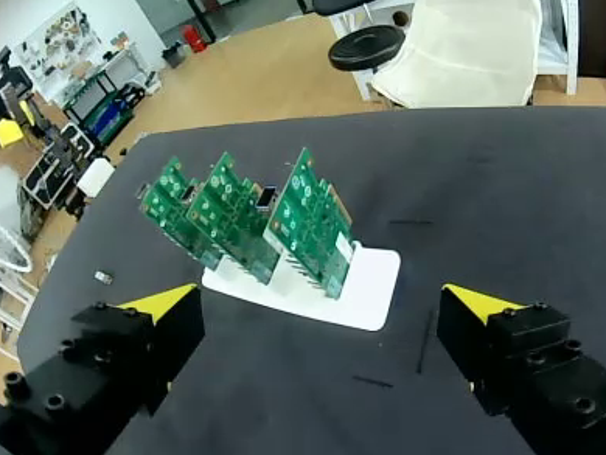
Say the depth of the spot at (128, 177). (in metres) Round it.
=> 0.68 meters.
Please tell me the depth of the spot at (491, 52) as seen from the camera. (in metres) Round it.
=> 0.86 meters.
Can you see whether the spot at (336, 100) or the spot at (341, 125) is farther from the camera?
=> The spot at (336, 100).
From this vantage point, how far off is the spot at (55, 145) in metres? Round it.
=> 1.75 meters.
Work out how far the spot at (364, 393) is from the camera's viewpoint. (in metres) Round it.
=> 0.25 meters.
